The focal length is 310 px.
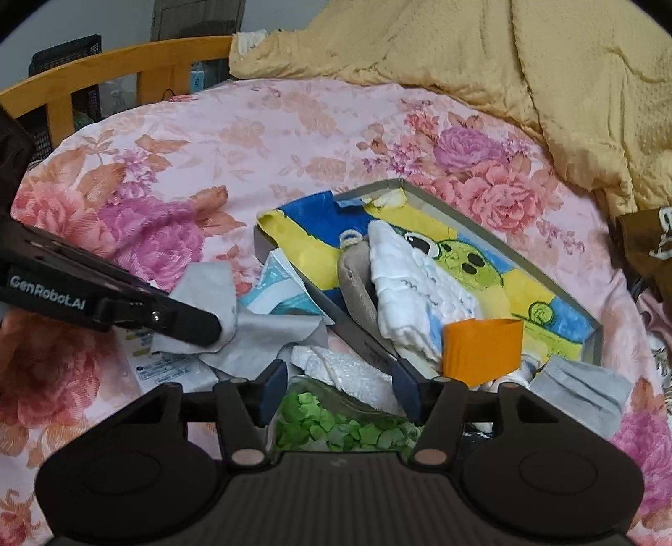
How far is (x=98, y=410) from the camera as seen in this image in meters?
0.154

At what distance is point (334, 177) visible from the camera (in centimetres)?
39.6

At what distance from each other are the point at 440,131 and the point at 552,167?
226 millimetres

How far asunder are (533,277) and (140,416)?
416 mm

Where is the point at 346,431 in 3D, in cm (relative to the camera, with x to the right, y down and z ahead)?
(0.4, 8.1, 16.9)

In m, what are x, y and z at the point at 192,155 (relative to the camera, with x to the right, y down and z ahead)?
(-0.167, -0.155, 0.300)

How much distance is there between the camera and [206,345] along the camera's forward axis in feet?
0.519

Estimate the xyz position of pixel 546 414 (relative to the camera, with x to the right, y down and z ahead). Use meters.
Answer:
(0.054, 0.032, 0.064)

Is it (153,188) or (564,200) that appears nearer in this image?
(153,188)

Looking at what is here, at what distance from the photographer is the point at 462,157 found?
474 mm

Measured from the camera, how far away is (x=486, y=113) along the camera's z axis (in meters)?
0.497

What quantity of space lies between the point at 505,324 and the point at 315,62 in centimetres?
67.2

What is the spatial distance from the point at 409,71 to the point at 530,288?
49.5 centimetres

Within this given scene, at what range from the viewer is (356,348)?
9.49 inches

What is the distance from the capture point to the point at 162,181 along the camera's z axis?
0.894 ft

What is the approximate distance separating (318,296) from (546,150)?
549 millimetres

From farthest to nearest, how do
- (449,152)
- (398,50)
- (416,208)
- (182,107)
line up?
(398,50), (449,152), (416,208), (182,107)

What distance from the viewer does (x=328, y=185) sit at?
0.383m

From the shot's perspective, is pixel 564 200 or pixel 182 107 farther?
pixel 564 200

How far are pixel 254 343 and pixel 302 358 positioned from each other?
0.030 metres

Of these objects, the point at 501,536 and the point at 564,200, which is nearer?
the point at 501,536

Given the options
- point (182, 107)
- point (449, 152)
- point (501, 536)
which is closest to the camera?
point (501, 536)

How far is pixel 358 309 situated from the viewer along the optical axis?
0.210m
